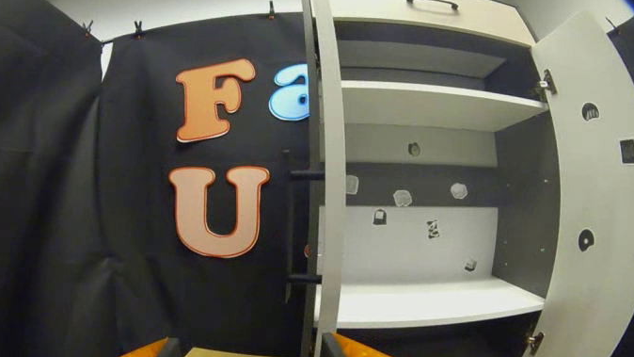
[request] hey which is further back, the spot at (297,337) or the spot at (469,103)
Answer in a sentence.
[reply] The spot at (297,337) is further.
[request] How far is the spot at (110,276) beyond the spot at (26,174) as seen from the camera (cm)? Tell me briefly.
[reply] Roughly 26.5 cm farther from the camera.
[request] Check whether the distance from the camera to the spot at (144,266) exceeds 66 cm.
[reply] yes
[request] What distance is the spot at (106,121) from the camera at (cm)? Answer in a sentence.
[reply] I'd say 95.5 cm.
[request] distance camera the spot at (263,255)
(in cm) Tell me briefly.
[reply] Depth: 97.4 cm.
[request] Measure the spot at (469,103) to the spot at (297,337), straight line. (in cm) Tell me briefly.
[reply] Just about 99.0 cm.
